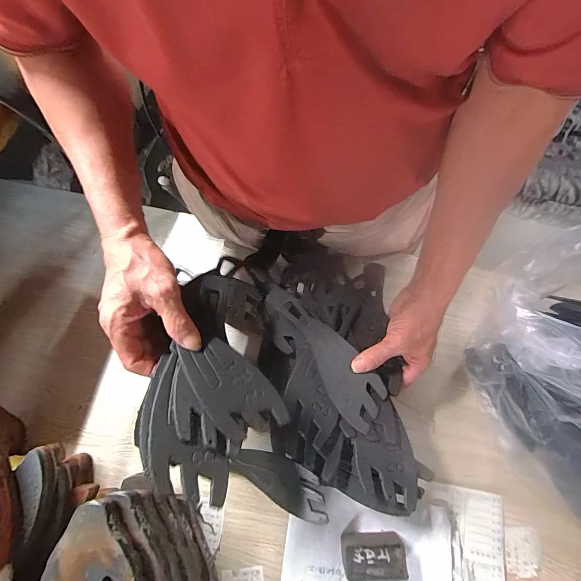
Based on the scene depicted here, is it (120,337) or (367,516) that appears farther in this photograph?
(367,516)

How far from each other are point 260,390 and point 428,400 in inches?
10.42

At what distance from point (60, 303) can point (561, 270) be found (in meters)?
0.663

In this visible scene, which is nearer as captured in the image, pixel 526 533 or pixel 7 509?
pixel 7 509

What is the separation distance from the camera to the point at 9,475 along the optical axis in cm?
32.7

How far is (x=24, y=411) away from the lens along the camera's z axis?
1.544ft

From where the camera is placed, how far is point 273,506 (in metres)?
0.422

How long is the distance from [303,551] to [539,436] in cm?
29.5

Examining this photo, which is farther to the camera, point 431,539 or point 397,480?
point 431,539

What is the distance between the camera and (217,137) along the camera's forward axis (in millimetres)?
262

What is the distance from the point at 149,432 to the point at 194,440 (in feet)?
0.120

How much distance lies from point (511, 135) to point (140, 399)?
530 mm

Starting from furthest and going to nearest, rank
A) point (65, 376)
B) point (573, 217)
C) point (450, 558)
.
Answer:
point (573, 217) → point (65, 376) → point (450, 558)

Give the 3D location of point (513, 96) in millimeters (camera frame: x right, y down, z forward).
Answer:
(195, -169, 290)

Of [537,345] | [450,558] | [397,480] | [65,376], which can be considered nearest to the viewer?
[537,345]

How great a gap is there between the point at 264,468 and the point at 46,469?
0.231 m

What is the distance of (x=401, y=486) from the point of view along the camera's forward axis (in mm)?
349

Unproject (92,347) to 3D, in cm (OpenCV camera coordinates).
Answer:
(-30.4, 8.7, 50.8)

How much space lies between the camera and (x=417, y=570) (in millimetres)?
389

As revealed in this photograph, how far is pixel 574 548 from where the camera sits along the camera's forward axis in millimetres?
394

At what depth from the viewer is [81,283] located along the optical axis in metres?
0.511

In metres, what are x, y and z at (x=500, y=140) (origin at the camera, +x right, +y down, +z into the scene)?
(0.192, -0.137, 0.303)

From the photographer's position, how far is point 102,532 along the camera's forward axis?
0.902ft
